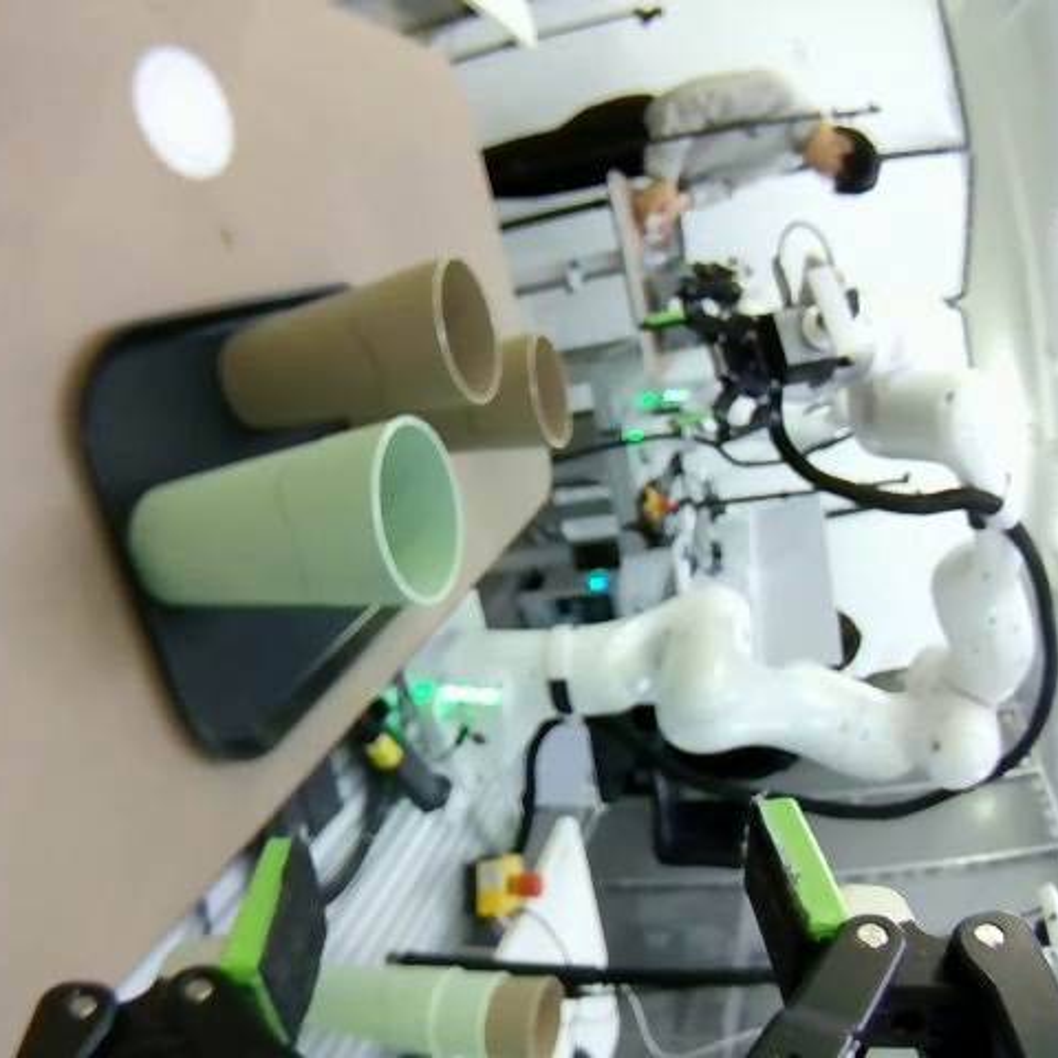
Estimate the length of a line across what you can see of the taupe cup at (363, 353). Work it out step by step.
Physical size ≈ 16.7 cm
Opposite edges: (224, 385), (491, 324)
Apparent size = √((491 − 224)² + (385 − 324)²) = 274 px
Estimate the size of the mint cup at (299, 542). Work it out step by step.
Physical size ≈ 17.2 cm
Opposite edges: (146, 586), (460, 497)
Apparent size = √((460 − 146)² + (586 − 497)²) = 326 px
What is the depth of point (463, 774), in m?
1.020
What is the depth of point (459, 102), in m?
0.916
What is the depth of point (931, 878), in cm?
284.9
